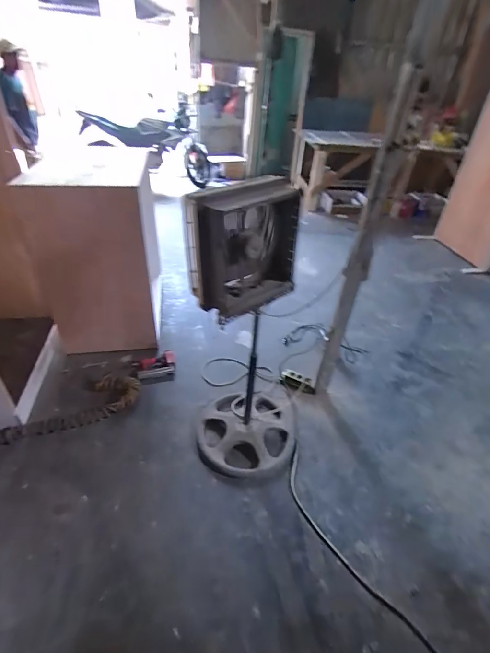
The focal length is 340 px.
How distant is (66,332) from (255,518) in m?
1.51

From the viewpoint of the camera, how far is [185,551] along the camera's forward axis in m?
1.28

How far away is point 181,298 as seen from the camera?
99.49 inches

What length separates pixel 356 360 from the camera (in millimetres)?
2150

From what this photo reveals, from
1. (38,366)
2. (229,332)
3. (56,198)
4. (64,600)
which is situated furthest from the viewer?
(229,332)

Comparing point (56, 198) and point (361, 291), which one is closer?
point (56, 198)

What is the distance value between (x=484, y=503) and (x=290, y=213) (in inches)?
57.62

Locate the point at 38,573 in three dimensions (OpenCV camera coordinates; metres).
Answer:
(-0.720, 0.860, 1.189)

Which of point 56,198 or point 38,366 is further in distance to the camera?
point 38,366

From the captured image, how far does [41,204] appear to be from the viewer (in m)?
1.59

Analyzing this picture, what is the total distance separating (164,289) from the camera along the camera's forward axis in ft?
8.64

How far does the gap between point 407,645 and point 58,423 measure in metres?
1.59

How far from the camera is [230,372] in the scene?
201.0 cm

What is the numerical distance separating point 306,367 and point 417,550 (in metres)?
0.94

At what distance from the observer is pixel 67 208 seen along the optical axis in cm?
158.8

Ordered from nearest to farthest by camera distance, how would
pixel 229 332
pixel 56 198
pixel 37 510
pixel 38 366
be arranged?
pixel 37 510
pixel 56 198
pixel 38 366
pixel 229 332

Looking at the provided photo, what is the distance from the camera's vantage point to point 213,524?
53.19 inches

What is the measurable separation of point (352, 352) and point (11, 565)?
1.88 m

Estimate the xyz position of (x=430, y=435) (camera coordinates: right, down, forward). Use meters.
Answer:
(0.968, 0.567, 1.781)

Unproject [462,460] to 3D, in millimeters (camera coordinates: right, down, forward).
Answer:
(1062, 651, 1662)

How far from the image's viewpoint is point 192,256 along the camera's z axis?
3.744ft

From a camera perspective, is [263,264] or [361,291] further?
[361,291]

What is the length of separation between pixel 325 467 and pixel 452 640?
0.72 m
